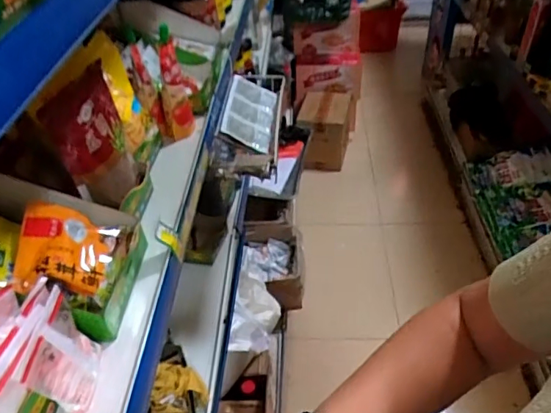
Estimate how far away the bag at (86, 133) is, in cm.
68.8
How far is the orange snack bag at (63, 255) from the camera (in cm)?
62.0
